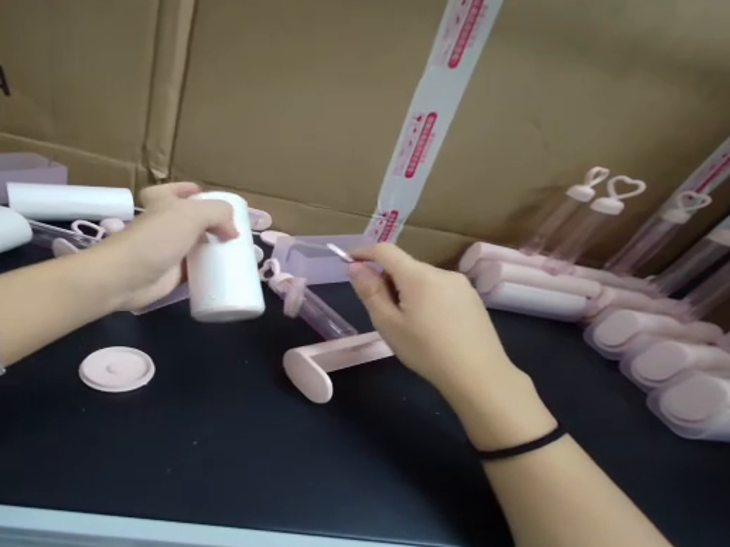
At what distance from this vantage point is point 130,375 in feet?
0.776

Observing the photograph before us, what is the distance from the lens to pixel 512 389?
9.42 inches

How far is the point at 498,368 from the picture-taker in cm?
24.3

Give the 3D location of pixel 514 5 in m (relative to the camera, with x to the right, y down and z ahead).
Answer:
(0.119, -0.293, 0.405)

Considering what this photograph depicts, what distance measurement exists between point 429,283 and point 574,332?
321 millimetres

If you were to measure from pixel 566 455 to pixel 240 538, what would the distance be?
159 millimetres

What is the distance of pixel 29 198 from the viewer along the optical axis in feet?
1.098

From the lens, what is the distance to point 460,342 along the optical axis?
9.52 inches

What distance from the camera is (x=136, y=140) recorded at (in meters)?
0.423

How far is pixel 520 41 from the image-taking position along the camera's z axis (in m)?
0.423

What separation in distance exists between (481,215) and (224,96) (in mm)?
314

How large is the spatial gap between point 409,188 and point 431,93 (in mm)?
118

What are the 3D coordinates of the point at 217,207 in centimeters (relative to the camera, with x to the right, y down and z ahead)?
(-7.9, -4.6, 23.2)

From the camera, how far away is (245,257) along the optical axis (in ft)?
0.866

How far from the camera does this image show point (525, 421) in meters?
0.230

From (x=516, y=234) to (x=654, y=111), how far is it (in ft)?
0.618

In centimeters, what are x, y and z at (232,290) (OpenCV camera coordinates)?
(-7.7, 1.3, 24.9)
